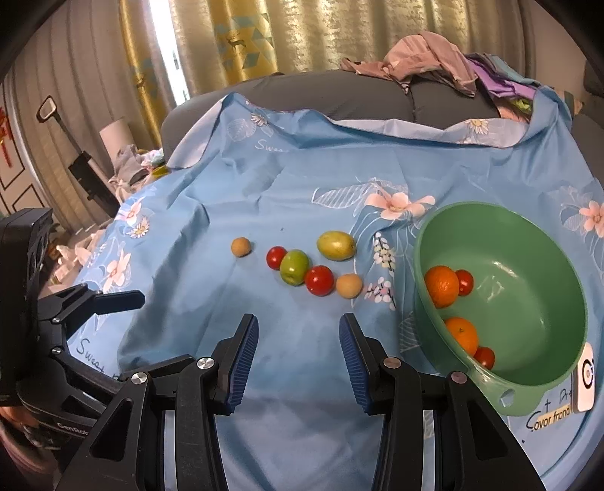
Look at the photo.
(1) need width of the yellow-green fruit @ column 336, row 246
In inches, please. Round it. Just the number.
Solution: 2
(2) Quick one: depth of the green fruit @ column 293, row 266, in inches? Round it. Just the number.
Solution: 10
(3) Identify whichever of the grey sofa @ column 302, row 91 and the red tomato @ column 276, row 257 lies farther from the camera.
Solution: grey sofa
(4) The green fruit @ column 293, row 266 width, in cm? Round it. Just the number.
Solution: 3
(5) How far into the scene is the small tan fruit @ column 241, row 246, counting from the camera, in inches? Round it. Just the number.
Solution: 12
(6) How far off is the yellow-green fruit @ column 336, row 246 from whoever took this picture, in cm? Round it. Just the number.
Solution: 26
